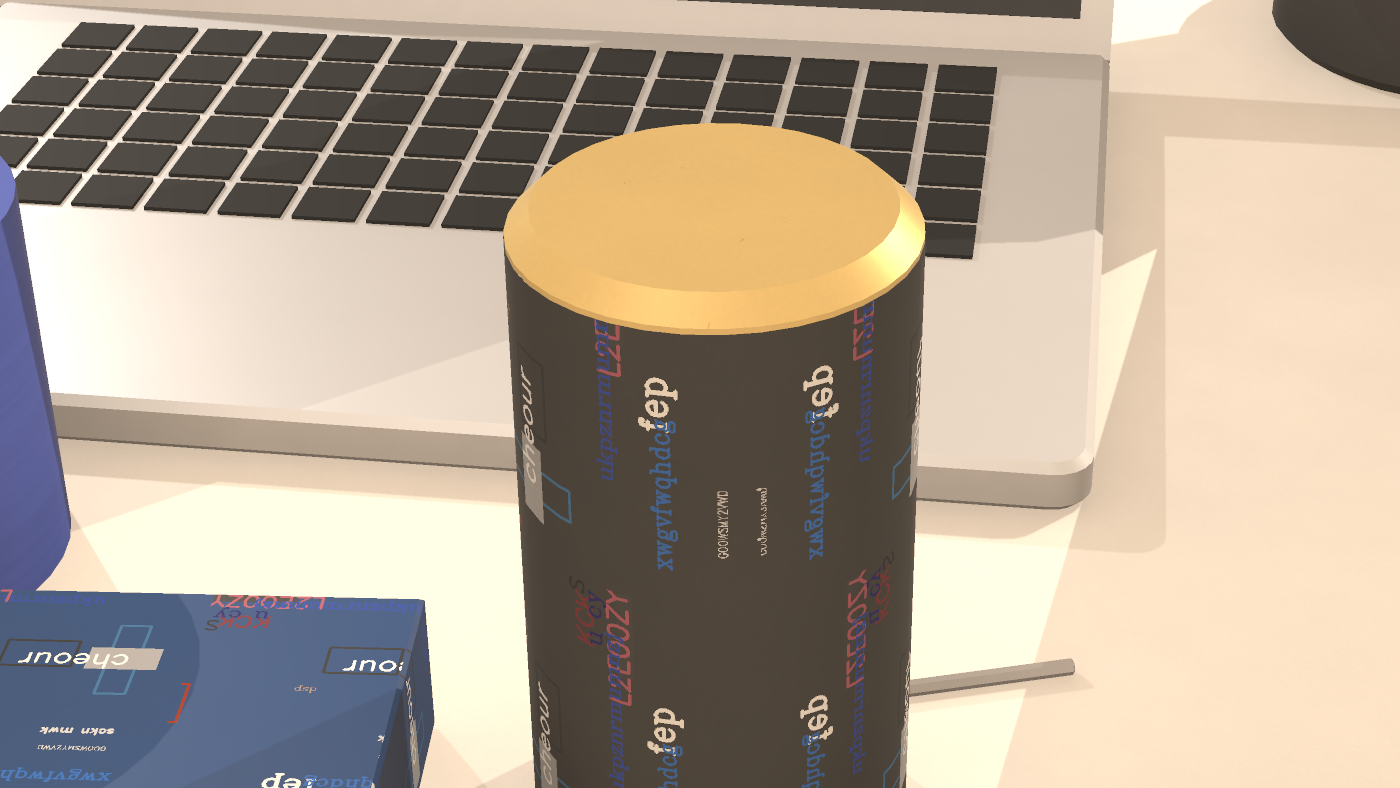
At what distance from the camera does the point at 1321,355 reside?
1.981 ft

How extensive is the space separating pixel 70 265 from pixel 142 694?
0.20 metres

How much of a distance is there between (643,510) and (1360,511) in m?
0.21

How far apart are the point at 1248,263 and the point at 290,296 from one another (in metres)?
0.23

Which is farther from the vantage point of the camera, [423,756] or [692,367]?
[423,756]

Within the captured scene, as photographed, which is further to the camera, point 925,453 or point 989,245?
point 989,245

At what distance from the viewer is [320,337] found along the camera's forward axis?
59.3cm

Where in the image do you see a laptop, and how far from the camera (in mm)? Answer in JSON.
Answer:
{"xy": [397, 151], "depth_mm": 676}

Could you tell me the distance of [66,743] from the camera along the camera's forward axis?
0.44 m

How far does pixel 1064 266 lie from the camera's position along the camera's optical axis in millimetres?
617

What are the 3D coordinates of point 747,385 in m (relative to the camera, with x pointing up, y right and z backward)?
(0.001, 0.007, -0.384)

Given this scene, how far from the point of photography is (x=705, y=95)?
2.299 feet

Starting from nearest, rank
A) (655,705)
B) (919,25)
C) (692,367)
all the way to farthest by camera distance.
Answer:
(692,367) → (655,705) → (919,25)

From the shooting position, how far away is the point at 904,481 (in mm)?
415

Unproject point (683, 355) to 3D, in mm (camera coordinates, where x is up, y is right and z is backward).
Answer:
(6, -2, -382)

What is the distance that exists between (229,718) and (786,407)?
4.79 inches

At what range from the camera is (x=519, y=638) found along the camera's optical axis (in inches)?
20.20

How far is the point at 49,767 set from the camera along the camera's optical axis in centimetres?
43.4
